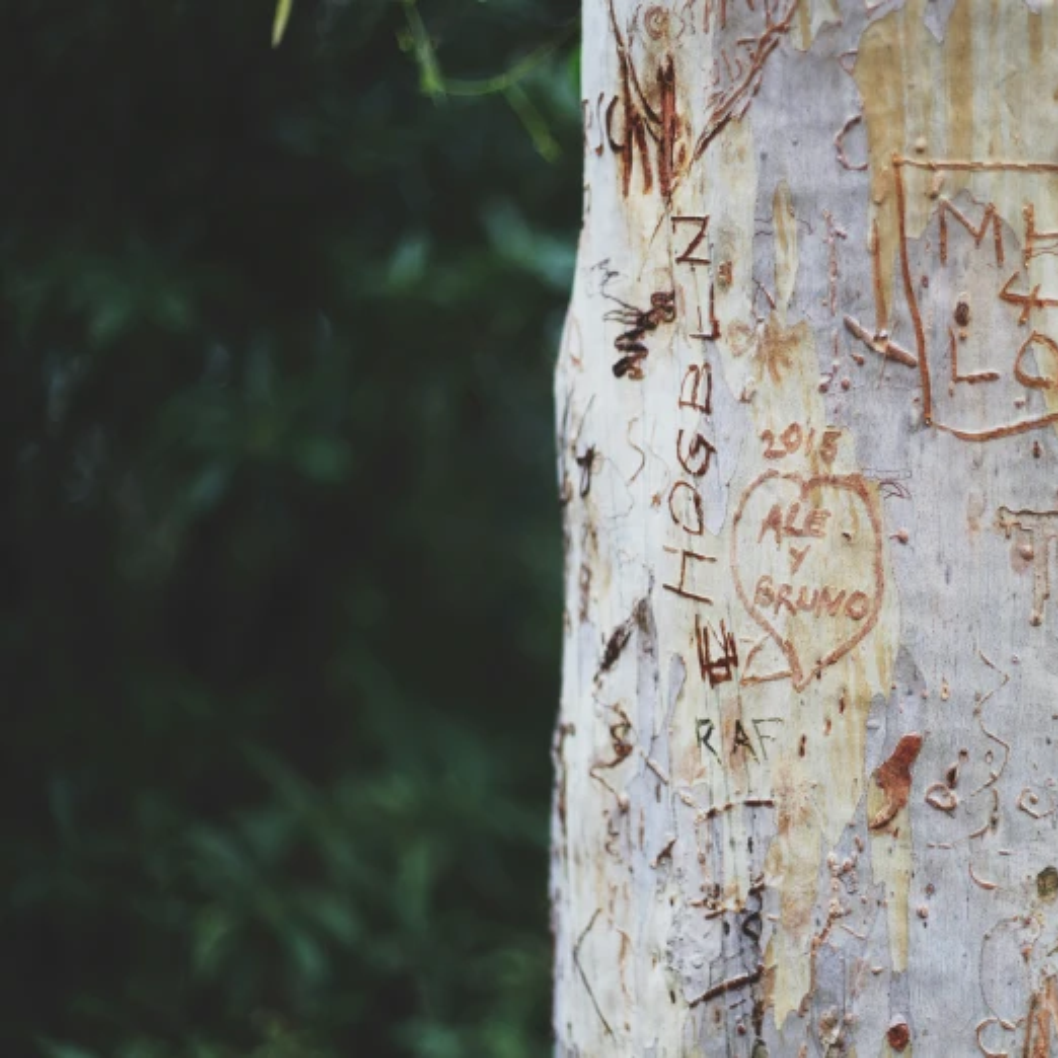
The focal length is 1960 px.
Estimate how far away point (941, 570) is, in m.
0.934
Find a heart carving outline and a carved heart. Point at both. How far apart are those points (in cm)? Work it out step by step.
Heart carving outline: pixel (771, 627), depth ≈ 95.8 cm
Carved heart: pixel (807, 568), depth ≈ 95.0 cm
Offset in the image plane ≈ 3.4 cm
Depth offset = 95.8 - 95.0 = 0.8 cm
Distance = √(offset in the image plane² + depth offset²) = √(3.4² + 0.8²) = 3.5 cm
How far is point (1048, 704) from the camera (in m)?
0.936
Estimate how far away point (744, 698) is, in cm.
96.9
